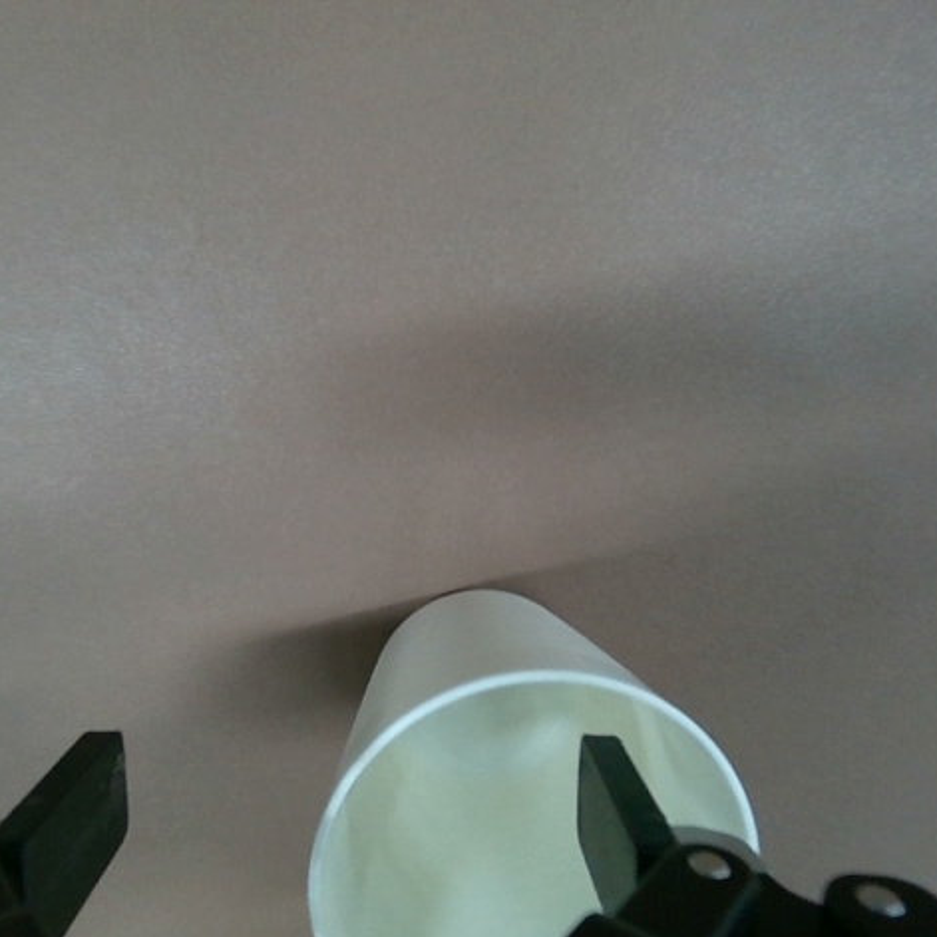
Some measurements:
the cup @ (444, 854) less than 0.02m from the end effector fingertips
No
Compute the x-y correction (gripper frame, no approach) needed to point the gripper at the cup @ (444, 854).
0.021m right, 0.027m down
